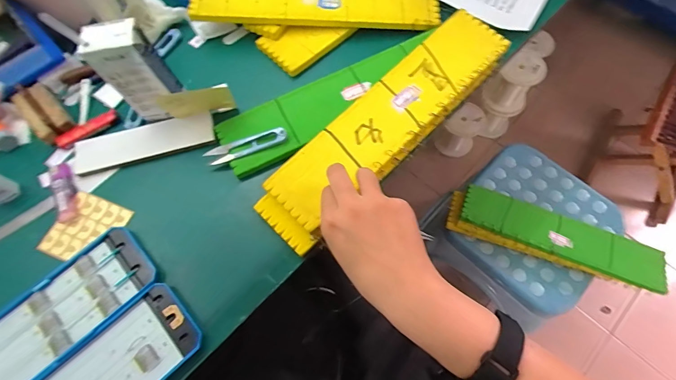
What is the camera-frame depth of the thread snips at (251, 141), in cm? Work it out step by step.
Opposite edges: (204, 156), (285, 130)
Actual size across the view ≈ 10.2 cm
Apparent size = √((285 - 204)² + (156 - 130)²) = 85 px
Focal length ≈ 360 px
Distance from the camera = focal length · actual size / apparent size = 360 · 10.2 / 85 = 43.2 cm
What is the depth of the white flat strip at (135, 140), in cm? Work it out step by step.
Opposite edges: (74, 159), (213, 124)
Actual size across the view ≈ 17.3 cm
Apparent size = √((213 - 74)² + (159 - 124)²) = 143 px
Distance from the camera = focal length · actual size / apparent size = 360 · 17.3 / 143 = 43.6 cm
